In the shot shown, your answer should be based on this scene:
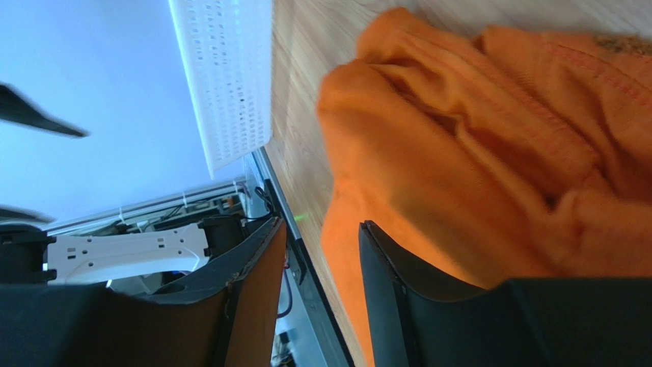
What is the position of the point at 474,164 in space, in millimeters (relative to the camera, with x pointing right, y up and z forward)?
(57, 7, 123)

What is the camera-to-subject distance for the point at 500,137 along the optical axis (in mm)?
117

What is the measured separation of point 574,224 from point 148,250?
0.488 meters

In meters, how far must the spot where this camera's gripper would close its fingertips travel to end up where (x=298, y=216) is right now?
0.359

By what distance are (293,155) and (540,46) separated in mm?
358

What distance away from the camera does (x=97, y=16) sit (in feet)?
1.639

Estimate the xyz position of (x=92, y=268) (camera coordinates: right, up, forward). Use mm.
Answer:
(-294, -111, 417)

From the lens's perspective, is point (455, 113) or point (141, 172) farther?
point (141, 172)

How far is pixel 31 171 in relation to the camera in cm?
66.2

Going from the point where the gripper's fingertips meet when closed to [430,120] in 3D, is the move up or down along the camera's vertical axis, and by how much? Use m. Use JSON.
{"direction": "up", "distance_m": 0.044}

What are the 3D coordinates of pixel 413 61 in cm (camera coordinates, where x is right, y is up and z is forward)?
(4.4, 5.8, 15.6)

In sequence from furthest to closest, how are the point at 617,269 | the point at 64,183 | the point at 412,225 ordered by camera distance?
1. the point at 64,183
2. the point at 412,225
3. the point at 617,269

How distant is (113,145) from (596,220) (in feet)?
2.614

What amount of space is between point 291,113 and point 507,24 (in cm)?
30.4

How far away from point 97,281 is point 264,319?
0.429m

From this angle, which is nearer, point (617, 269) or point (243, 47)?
point (617, 269)

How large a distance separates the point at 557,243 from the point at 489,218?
21 mm

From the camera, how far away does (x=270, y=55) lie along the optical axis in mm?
414

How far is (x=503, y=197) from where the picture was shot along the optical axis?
0.118 m

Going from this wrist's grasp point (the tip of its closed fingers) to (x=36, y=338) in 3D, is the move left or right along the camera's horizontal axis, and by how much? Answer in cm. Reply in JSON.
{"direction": "left", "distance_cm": 2.7}

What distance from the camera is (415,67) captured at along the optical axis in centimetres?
15.4

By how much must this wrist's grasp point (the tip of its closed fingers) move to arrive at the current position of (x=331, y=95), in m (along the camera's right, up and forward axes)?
(0.006, 0.066, 0.034)

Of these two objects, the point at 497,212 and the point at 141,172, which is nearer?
the point at 497,212

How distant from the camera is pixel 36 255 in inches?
15.32

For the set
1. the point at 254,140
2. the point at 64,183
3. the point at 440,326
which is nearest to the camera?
the point at 440,326

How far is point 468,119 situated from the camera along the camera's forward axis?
0.411 feet

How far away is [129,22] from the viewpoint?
0.522 meters
